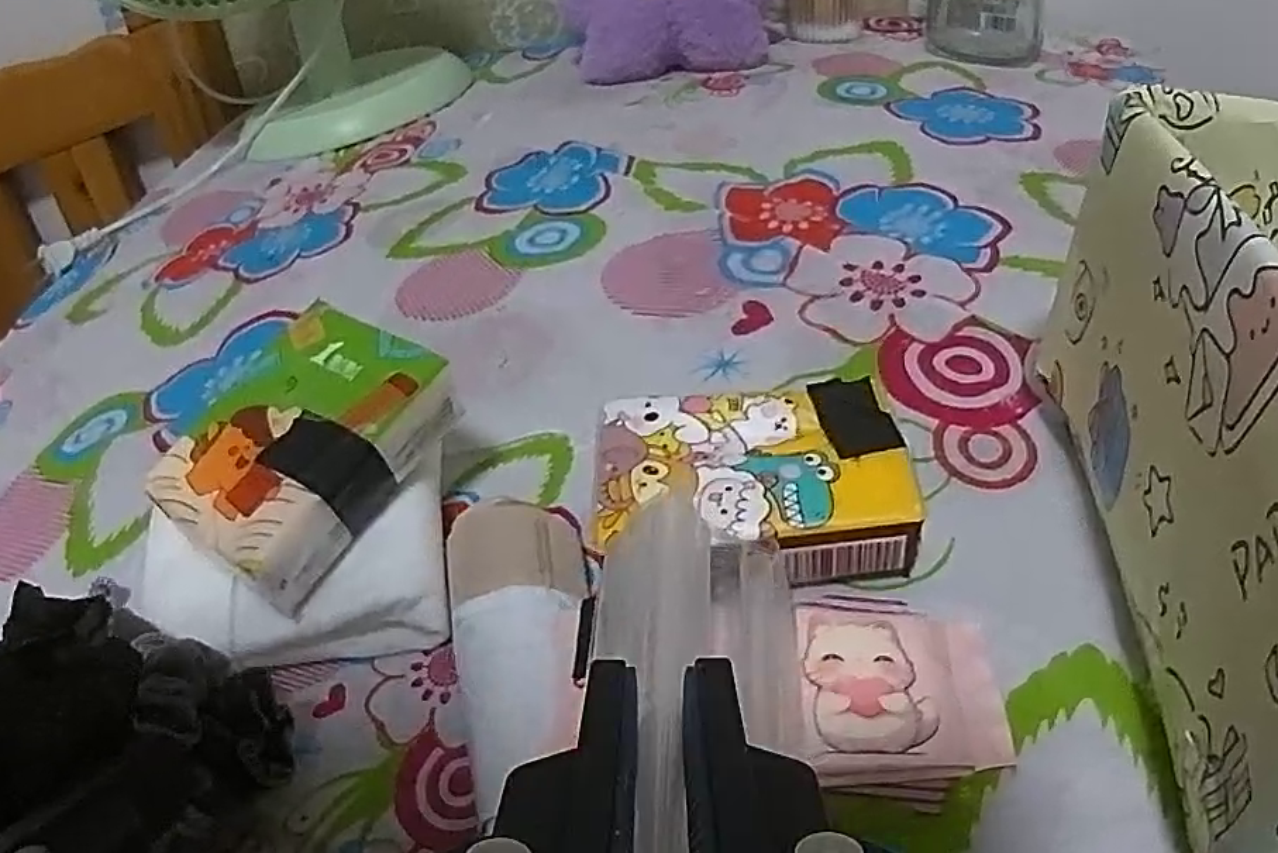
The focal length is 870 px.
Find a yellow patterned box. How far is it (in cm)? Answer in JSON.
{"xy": [812, 473], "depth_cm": 19.6}
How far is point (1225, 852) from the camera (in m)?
0.12
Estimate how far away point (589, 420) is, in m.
0.26
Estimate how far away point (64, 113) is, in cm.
61.2
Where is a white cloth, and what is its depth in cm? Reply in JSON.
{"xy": [381, 599], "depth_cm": 19.8}
